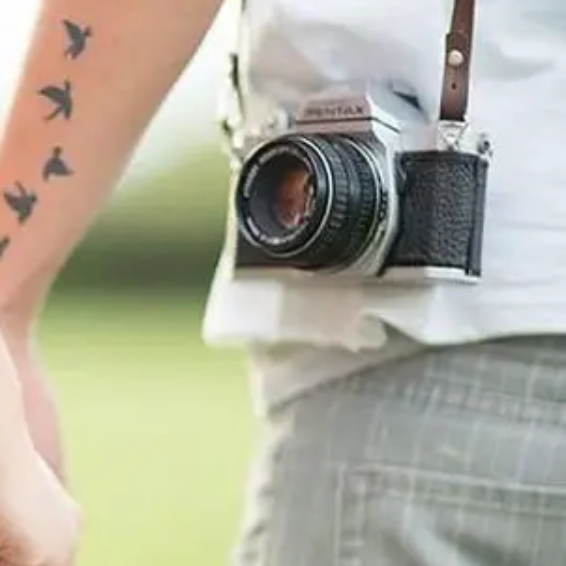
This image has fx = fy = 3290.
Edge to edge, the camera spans 0.4 ft.
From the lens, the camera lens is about 4.8 ft away.
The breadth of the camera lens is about 0.2 ft.
